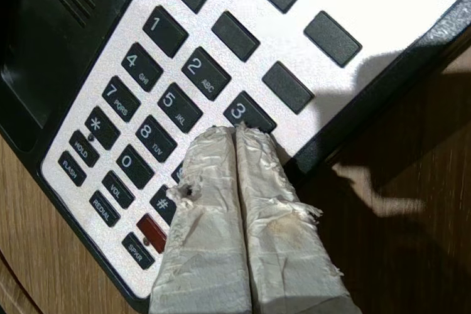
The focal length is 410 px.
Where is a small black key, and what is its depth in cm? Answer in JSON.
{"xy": [230, 31], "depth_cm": 13.1}
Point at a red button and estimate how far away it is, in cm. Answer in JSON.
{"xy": [147, 226], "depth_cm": 16.8}
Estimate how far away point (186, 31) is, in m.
0.14
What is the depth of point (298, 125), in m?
0.13
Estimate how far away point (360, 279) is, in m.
0.16
